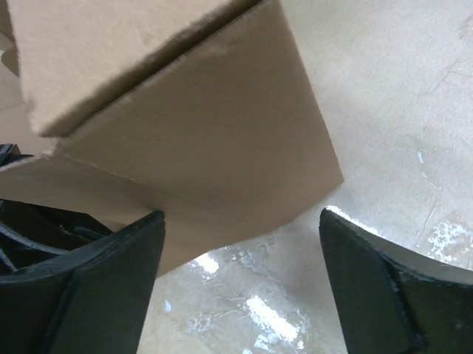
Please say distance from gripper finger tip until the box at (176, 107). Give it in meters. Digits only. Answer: 0.080
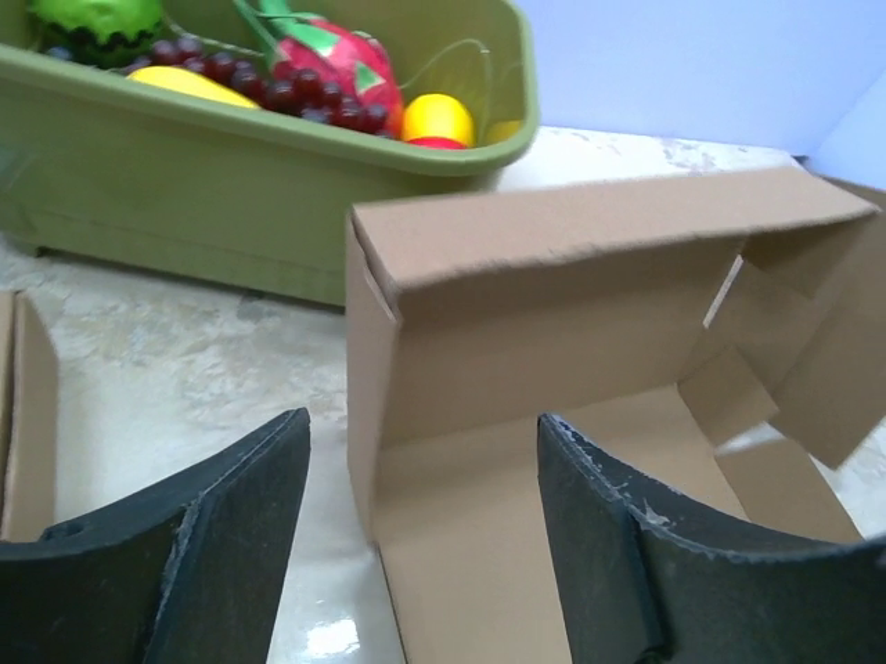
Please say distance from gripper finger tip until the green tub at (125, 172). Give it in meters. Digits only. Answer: 0.253
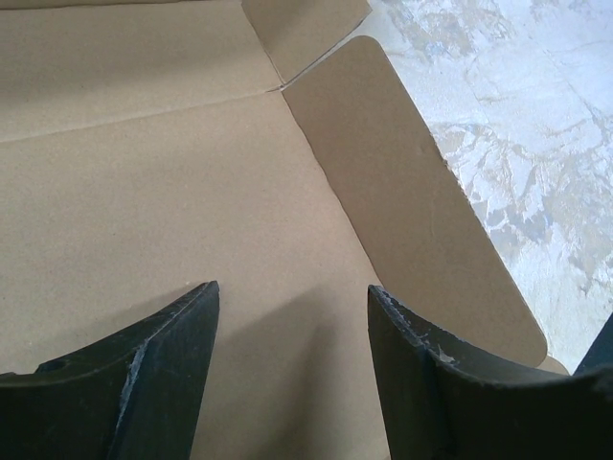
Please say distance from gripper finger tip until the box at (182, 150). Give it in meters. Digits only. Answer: 0.082
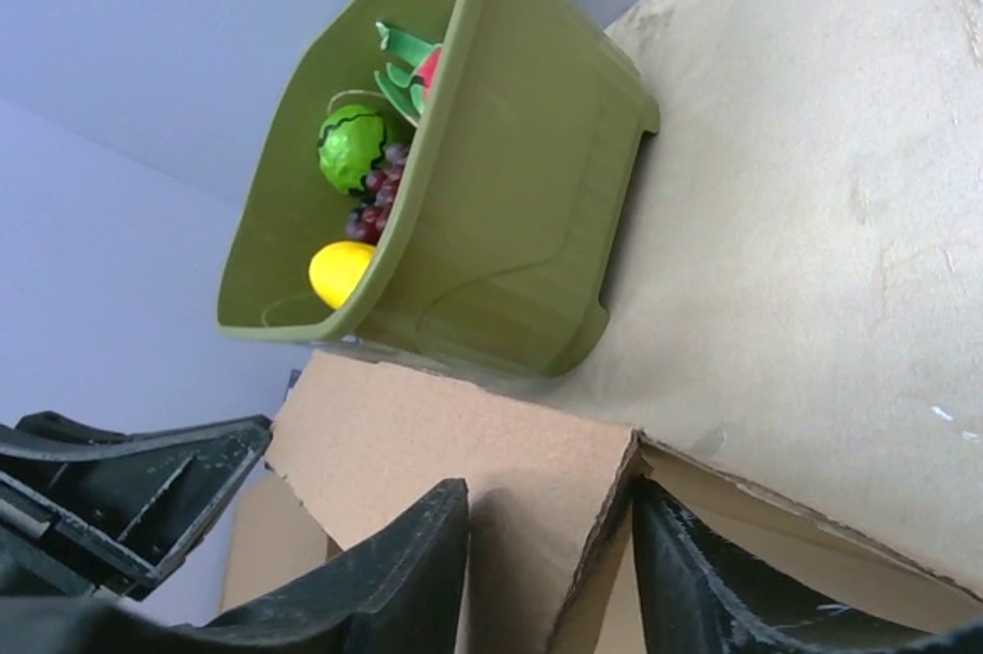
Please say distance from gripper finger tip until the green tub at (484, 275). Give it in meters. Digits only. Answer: 0.239
